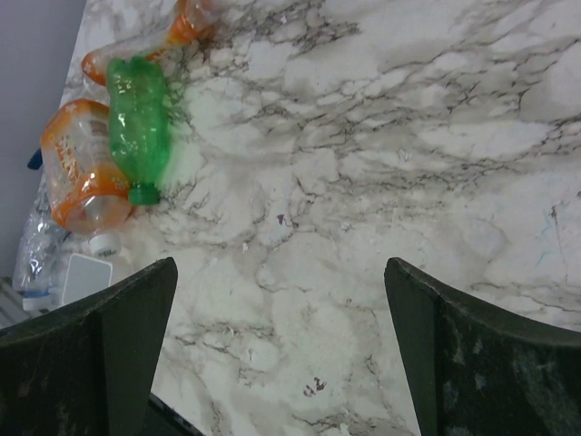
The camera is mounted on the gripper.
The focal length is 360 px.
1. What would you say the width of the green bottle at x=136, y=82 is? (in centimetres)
Around 6.0 centimeters
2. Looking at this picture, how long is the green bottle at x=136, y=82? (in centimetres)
Around 16.0 centimeters
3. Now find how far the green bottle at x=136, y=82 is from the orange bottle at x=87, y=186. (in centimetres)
Around 12.4 centimeters
